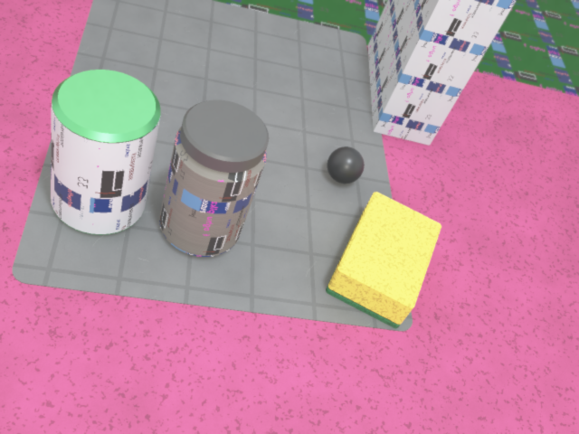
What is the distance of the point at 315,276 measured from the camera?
1.821 ft

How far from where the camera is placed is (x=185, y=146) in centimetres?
46.0

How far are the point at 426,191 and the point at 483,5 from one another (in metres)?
0.182

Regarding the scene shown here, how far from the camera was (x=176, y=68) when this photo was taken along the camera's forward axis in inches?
26.70

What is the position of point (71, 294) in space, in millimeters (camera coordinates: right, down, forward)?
(-159, 56, 484)

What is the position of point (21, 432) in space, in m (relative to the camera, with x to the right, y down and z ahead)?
(-0.167, 0.135, 0.414)

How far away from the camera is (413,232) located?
0.569 metres

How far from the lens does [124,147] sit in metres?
0.452

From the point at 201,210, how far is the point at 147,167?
5.2 centimetres

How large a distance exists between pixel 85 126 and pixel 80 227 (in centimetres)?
10.1

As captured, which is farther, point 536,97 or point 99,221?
point 536,97

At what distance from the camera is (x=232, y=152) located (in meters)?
0.456

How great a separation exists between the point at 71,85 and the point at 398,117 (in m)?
0.344

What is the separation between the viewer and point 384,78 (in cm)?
70.1

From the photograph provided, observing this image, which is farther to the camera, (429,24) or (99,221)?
(429,24)

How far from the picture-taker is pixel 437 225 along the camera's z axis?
583 mm

